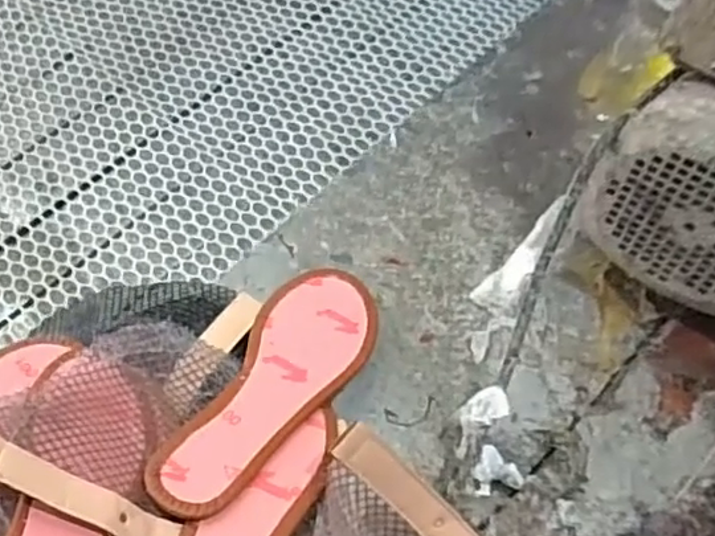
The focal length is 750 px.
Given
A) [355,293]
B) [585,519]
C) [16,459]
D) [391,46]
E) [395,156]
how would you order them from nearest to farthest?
1. [16,459]
2. [585,519]
3. [355,293]
4. [395,156]
5. [391,46]

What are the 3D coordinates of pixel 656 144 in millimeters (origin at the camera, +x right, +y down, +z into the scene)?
(168, -71, 503)

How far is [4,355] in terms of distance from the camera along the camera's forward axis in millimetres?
459

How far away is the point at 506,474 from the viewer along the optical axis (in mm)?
500

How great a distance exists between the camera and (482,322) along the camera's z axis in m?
0.574

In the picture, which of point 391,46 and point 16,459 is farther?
point 391,46

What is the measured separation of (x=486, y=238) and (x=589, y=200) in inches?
3.38

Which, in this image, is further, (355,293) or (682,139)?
(355,293)

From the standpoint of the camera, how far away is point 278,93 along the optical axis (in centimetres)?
73.0

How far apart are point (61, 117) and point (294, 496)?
0.446 metres

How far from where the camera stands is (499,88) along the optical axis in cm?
71.4

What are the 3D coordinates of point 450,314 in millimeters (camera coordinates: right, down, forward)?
(62, 35, 577)

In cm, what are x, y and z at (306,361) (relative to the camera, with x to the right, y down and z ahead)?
(-3.7, 6.4, 50.7)

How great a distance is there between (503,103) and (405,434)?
32.4 centimetres

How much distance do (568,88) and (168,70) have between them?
36.3cm

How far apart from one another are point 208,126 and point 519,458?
0.396 meters

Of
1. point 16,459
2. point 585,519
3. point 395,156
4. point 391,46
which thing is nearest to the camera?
point 16,459

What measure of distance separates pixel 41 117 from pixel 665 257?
52.8 centimetres

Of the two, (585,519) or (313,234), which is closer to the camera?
(585,519)

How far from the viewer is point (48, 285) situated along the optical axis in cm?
58.1

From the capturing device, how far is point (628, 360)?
22.49 inches

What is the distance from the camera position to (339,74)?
0.756 m

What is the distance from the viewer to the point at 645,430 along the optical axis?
532mm
